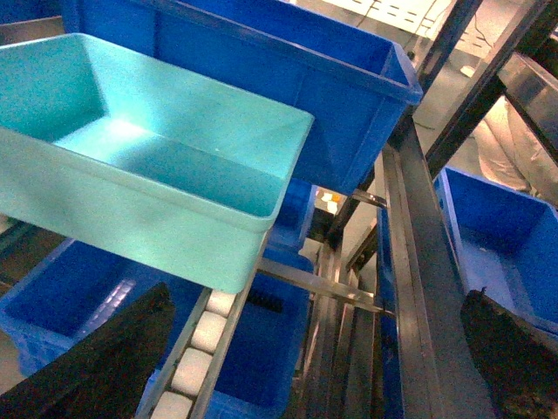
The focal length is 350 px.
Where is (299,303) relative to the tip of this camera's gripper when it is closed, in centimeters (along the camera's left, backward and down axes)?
(-2.0, -61.7, 15.6)

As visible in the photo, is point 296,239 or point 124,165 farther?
point 296,239

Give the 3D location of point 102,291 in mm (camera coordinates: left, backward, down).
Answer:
(368, -699, 152)

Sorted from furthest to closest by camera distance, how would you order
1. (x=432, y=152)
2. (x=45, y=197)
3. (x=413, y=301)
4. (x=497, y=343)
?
(x=432, y=152), (x=413, y=301), (x=45, y=197), (x=497, y=343)

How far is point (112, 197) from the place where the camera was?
265 mm

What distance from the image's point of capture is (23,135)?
9.75 inches

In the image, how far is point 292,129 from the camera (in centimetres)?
44.6

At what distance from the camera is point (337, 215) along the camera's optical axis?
102.0cm

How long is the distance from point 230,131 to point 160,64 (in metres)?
0.117

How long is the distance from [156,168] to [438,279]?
1.193ft

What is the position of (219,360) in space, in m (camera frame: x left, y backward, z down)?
(0.053, -0.282, 0.116)

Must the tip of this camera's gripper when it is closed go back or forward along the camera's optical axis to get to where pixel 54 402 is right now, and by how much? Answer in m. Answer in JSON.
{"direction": "back", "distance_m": 0.042}

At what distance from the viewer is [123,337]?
7.5 cm

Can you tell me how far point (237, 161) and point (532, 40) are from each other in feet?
1.733

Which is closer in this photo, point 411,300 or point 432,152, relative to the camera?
point 411,300

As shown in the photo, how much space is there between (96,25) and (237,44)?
0.628 ft

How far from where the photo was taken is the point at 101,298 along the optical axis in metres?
0.692

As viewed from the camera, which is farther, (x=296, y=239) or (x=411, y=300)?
(x=296, y=239)

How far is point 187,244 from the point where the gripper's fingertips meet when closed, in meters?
0.201

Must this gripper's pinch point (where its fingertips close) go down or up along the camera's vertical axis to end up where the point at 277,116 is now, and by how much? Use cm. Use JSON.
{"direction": "up", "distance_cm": 14.9}

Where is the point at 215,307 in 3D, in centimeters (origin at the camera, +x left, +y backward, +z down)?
(6.2, -31.3, 8.2)

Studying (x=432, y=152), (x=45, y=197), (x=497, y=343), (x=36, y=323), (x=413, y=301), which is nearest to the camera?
(x=497, y=343)

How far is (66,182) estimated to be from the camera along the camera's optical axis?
0.266 meters

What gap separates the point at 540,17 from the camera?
1.809ft

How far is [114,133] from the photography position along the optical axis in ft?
1.546

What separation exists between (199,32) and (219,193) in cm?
19.7

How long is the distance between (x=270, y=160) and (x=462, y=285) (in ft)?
0.904
